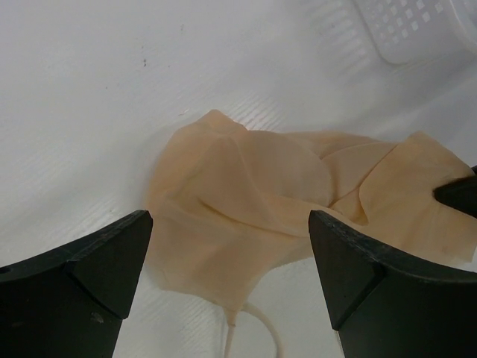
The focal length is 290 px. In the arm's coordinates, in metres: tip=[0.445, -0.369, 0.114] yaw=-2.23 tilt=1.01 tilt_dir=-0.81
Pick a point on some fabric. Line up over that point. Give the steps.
Fabric: pixel (234, 194)
Going straight down, the gripper lands at: (208, 214)
Error right in the picture ~ 0.020 m
Error up in the picture ~ 0.015 m
Picture right, in the arm's axes = (cos(yaw), sin(yaw)) = (cos(-2.23), sin(-2.23)) = (-0.612, -0.790)
Picture up, in the arm's axes = (-sin(yaw), cos(yaw)) = (0.790, -0.612)
Move = error right * picture right + error up * picture up = 0.020 * (-0.612, -0.790) + 0.015 * (0.790, -0.612) = (0.000, -0.025) m
Goal = tip + move = (0.445, -0.369) + (0.000, -0.025) = (0.445, -0.394) m
Distance to move = sqrt(0.000**2 + (-0.025)**2) = 0.025 m
Lined up before the move (within 0.02 m)? 0.025 >= 0.02, so no
